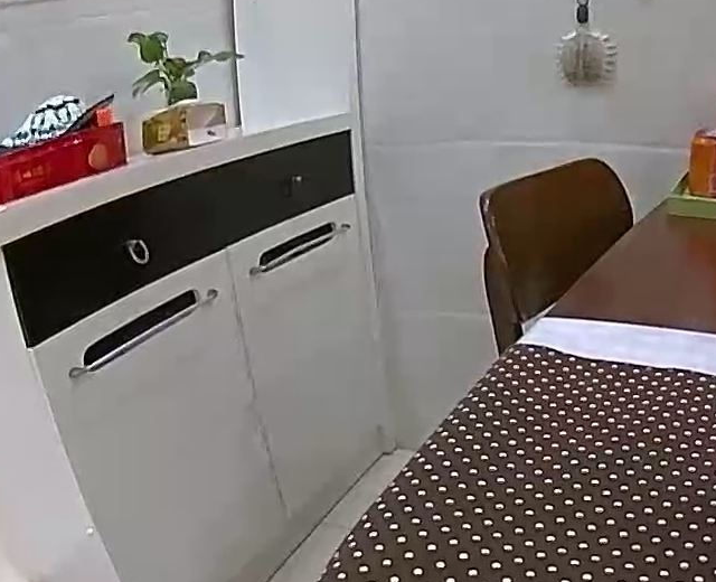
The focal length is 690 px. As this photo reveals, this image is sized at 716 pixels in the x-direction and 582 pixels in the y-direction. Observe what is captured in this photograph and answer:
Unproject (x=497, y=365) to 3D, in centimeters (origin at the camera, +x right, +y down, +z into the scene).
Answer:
(11.0, 5.9, 53.5)

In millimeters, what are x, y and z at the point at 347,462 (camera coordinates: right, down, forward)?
(-31, 409, 1636)

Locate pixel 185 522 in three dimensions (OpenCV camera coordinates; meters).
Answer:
(-0.333, 0.396, 1.190)

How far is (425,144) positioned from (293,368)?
1.845 ft

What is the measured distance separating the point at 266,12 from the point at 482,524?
5.076ft

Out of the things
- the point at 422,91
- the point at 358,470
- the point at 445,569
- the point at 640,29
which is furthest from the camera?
the point at 358,470

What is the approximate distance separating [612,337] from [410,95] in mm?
1074

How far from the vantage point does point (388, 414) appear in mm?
1779

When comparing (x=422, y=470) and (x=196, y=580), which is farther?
(x=196, y=580)

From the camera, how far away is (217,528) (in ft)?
4.138

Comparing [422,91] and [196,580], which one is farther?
[422,91]

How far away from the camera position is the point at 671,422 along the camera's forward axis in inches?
16.23

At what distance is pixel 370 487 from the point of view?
1672 millimetres

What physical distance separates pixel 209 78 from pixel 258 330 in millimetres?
701

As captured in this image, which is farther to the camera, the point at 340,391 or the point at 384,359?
the point at 384,359

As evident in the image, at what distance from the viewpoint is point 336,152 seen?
153.9cm

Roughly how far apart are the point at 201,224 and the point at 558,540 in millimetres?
1004

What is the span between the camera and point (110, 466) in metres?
1.046

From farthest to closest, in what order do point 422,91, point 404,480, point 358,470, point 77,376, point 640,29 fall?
point 358,470 → point 422,91 → point 640,29 → point 77,376 → point 404,480

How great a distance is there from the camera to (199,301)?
1223 millimetres

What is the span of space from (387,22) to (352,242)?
1.680 ft

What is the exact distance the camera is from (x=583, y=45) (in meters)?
1.269

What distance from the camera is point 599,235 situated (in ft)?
3.245
